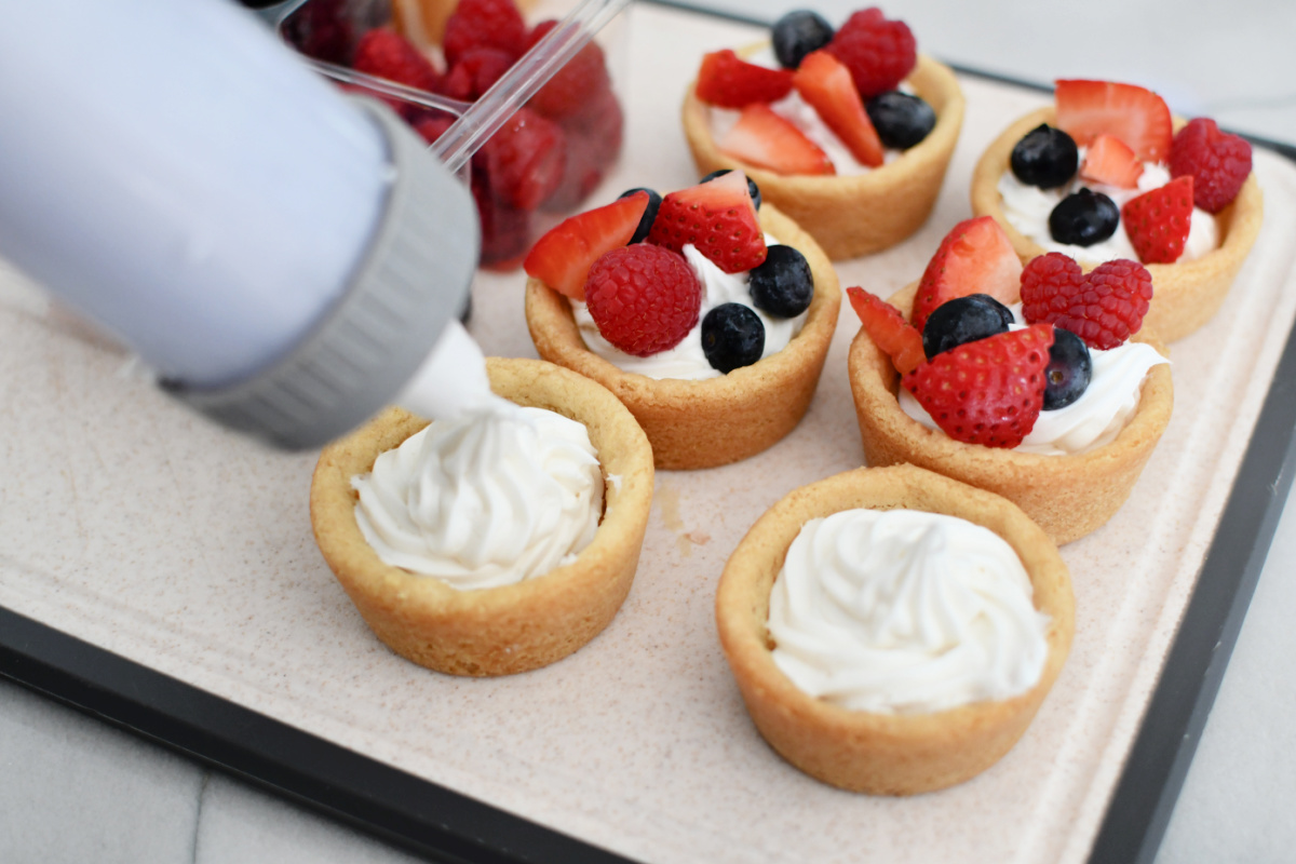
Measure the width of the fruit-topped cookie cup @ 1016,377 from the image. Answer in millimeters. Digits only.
70

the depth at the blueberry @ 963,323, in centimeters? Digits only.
35.6

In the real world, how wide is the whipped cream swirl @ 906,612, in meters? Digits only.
0.052

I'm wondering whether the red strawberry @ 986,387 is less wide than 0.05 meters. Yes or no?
yes

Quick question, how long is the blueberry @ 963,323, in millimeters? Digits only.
19

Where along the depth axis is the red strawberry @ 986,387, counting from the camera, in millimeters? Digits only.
346

